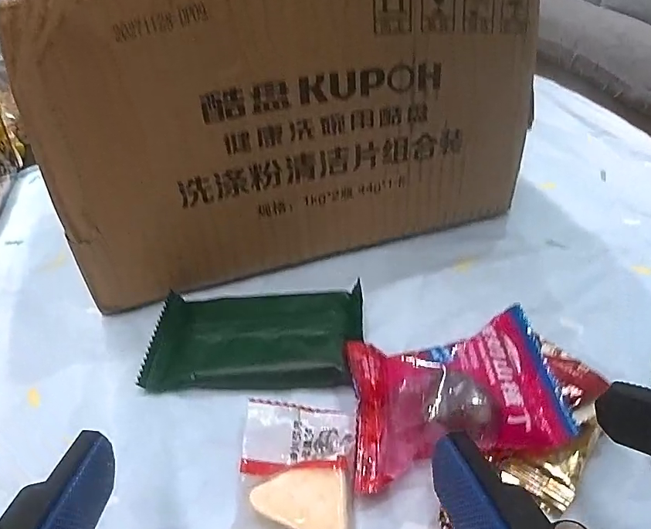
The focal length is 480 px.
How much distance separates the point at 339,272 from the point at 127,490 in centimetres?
13.7

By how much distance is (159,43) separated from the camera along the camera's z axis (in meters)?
0.15

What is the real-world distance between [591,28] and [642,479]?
106.6 centimetres

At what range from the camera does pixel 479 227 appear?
25.7 centimetres

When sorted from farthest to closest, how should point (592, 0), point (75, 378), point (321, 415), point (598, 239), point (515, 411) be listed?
point (592, 0), point (598, 239), point (75, 378), point (321, 415), point (515, 411)

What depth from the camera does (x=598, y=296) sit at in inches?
8.34

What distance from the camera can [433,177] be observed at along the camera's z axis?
22.8 cm

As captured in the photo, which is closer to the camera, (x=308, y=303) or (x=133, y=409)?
(x=133, y=409)

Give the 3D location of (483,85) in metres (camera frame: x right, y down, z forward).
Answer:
(0.075, -0.084, 0.204)

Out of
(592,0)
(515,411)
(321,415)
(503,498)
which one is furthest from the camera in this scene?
(592,0)

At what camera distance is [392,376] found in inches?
5.96

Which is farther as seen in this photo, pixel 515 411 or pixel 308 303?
pixel 308 303

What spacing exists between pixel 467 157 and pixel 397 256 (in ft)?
0.20

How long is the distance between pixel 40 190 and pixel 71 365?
204mm

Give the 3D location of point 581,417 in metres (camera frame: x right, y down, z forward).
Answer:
(0.086, 0.047, 0.135)

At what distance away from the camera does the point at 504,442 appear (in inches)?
5.31

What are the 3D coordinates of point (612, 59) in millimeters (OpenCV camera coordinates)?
(619, -447, 811)

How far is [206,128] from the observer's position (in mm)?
173

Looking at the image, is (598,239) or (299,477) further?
(598,239)

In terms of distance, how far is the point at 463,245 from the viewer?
243 millimetres

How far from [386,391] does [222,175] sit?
106 millimetres

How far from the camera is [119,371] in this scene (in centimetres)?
18.5

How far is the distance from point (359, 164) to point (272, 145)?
4.2 cm
